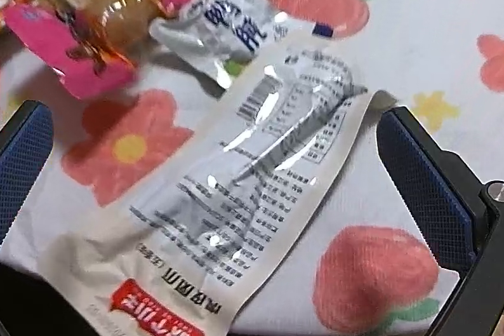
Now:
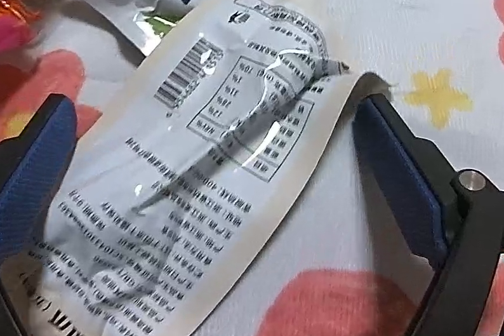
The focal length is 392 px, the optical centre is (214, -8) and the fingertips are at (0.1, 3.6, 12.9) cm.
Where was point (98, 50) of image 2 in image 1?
[185, 88]
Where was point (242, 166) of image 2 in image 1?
[300, 155]
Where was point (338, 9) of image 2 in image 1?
[359, 52]
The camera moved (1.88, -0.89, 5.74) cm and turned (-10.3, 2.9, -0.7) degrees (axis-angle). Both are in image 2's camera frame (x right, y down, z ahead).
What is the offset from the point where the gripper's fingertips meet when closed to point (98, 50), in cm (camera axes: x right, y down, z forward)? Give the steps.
Same point in image 1: (185, 88)
Lens distortion: small
Corrected for the turn = (185, 88) rotated by (10.3, -2.9, 0.7) degrees = (165, 16)
Parallax in x = 165 - 98 = 67 px
Pixels from centre = 165 - 214 = -49 px
Depth = (focal length * move right - pixels from centre * move ahead) / parallax = (392 * 1.88 - (-49) * 5.74) / 67 = (736.96 - (-281.26)) / 67 = 1018.22 / 67 = 15.2 cm
Right of the camera ~ -4.7 cm
Down from the camera ~ 2.3 cm
Offset = (right, down, depth) - fingertips = (-4.7, 2.3, 15.2) - (0.1, 3.6, 12.9) = (-4.8, -1.3, 2.3) cm
Between the fingers? no
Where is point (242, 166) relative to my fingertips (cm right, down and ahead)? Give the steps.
Same point in image 1: (300, 155)
Lens distortion: significant, but it mostly cancels in the depth
Corrected for the turn = (300, 155) rotated by (10.3, -2.9, 0.7) degrees = (274, 77)
Parallax in y = 77 - 166 = -89 px
Pixels from centre = 77 - (-8) = 85 px
Depth = (focal length * move down - pixels from centre * move ahead) / parallax = (392 * (-0.89) - 85 * 5.74) / (-89) = (-348.88 - 487.9) / (-89) = -836.78 / (-89) = 9.4 cm
Right of the camera ~ 0.7 cm
Down from the camera ~ 4.5 cm
Offset = (right, down, depth) - fingertips = (0.7, 4.5, 9.4) - (0.1, 3.6, 12.9) = (0.6, 0.9, -3.5) cm
Between the fingers? maybe
